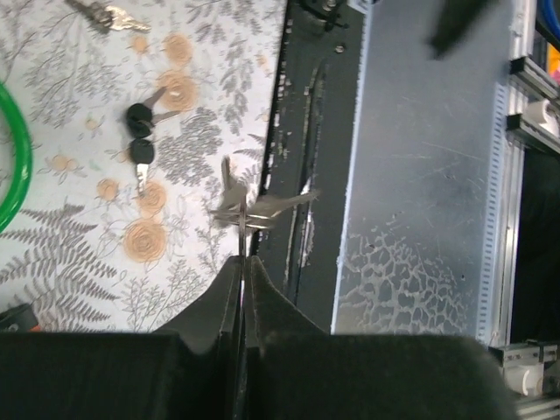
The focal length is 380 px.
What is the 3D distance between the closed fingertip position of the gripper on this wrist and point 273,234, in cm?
27.5

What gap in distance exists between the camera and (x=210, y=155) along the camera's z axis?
1.241ft

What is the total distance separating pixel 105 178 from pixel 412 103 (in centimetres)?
44.7

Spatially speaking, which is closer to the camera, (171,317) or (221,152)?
(171,317)

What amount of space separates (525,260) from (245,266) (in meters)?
0.90

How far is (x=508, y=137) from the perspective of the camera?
0.74 metres

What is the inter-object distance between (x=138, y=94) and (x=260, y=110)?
5.24 inches

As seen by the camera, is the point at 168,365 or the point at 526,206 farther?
the point at 526,206

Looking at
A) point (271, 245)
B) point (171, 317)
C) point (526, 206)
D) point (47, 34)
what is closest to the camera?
point (47, 34)

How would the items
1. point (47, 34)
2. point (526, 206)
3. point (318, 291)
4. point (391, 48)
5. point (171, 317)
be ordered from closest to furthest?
point (47, 34)
point (171, 317)
point (318, 291)
point (391, 48)
point (526, 206)

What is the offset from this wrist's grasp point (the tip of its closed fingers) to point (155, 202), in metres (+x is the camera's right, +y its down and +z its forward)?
(-0.102, -0.027, 0.196)

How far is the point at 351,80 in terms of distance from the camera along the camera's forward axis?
1.623ft

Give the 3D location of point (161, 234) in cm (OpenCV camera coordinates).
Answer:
(-11.2, 2.3, 34.7)

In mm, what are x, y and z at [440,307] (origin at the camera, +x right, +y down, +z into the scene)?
(248, 152, 605)

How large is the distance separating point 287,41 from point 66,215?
0.30 m

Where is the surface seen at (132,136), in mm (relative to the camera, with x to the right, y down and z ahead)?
(-134, -67, 332)

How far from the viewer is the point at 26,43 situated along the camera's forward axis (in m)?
0.28

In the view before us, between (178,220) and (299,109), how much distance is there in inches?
7.77

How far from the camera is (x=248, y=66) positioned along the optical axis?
1.334 feet

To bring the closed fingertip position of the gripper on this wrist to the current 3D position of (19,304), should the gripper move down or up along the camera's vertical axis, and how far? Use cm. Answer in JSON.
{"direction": "down", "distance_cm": 5.4}

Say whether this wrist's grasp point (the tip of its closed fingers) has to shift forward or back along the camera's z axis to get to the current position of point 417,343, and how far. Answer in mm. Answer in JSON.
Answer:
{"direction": "back", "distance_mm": 113}

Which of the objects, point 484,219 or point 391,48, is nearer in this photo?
point 391,48

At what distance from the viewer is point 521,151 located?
773 millimetres

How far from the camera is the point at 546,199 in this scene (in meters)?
0.80

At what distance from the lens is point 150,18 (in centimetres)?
34.4

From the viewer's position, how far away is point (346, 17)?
19.37 inches

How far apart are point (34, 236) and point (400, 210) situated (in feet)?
1.49
